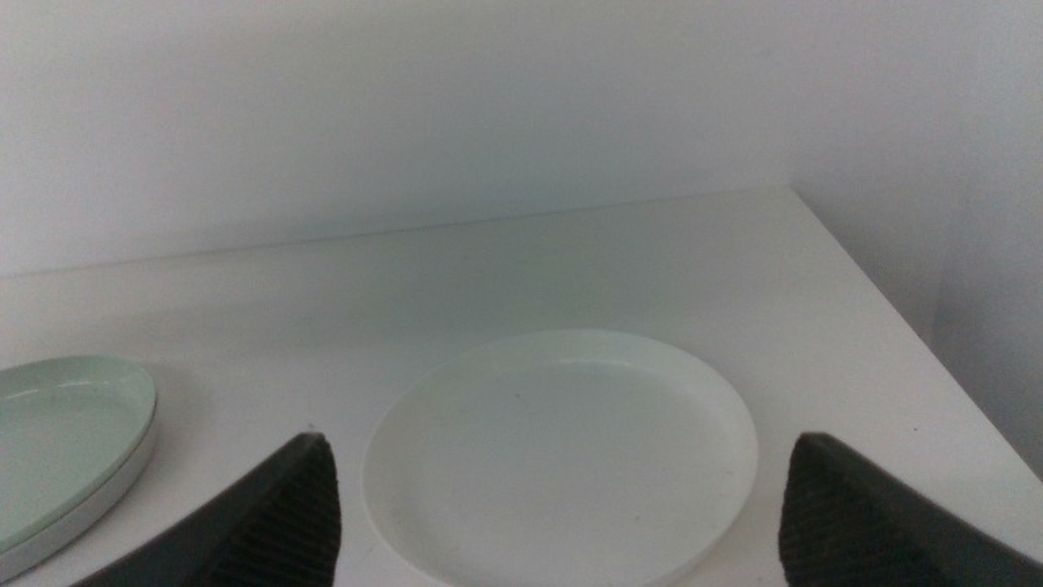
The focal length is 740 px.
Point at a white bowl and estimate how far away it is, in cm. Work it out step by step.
Location: (563, 454)
Endpoints: (365, 458), (758, 458)
Span in the image = 758 - 365 = 393 px
Actual span ≈ 18.2 cm
Depth = focal length × actual span / span in the image = 740 × 18.2 / 393 = 34.3 cm
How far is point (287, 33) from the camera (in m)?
0.571
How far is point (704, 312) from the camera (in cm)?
47.4
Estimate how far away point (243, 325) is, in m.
0.535
